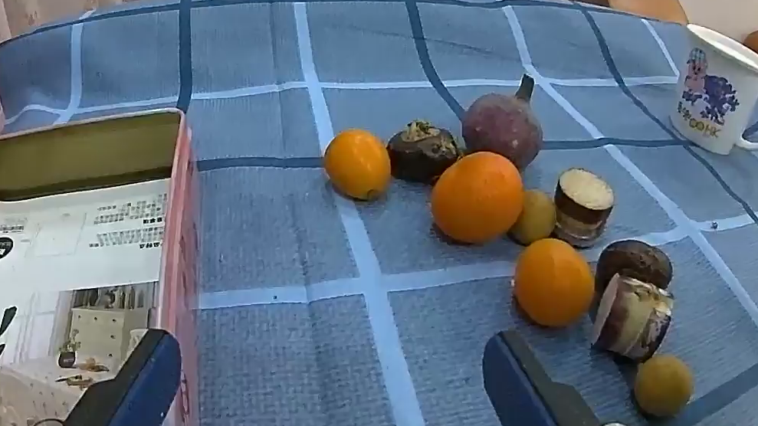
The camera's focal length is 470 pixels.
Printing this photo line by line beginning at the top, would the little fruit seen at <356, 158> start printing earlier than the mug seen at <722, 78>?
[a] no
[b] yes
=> a
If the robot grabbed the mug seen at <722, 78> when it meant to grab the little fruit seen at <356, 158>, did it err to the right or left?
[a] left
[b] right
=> b
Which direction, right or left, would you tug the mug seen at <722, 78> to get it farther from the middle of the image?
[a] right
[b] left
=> a
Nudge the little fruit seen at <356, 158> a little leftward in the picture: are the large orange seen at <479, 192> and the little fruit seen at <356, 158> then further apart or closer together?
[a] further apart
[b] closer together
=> a
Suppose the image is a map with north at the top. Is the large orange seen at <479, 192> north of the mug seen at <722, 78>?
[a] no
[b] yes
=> a
